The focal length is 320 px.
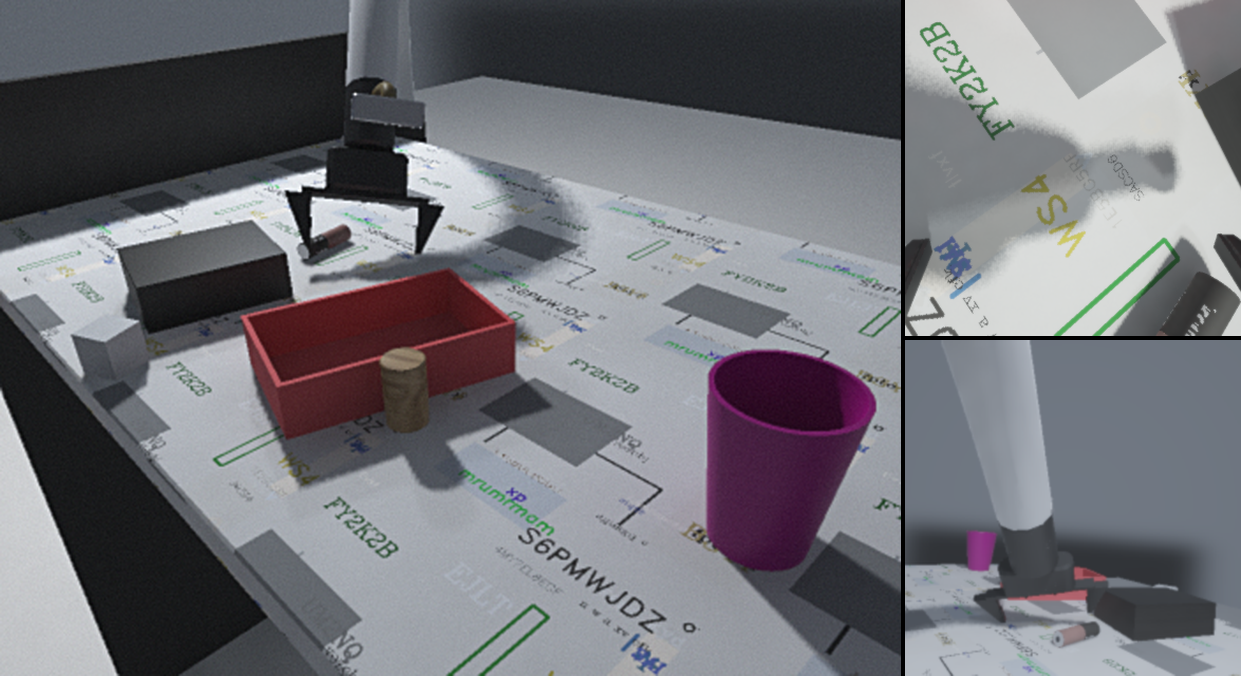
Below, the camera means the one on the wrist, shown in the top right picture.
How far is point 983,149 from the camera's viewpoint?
135 mm

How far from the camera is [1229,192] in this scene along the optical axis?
163 mm

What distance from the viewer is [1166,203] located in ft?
0.504

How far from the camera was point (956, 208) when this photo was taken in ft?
0.424

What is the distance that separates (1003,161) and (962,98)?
0.108ft

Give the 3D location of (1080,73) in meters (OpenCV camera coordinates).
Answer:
(0.003, -0.045, 0.152)

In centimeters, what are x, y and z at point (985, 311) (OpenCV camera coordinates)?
(-3.4, 5.4, 12.7)

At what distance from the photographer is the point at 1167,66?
0.543ft

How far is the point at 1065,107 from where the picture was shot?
14.8 centimetres

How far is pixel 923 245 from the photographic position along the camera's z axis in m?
0.115

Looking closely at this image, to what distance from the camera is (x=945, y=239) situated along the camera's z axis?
0.127 metres

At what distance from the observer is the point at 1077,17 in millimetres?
156

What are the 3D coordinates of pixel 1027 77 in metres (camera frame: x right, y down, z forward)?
(-0.021, -0.042, 0.145)
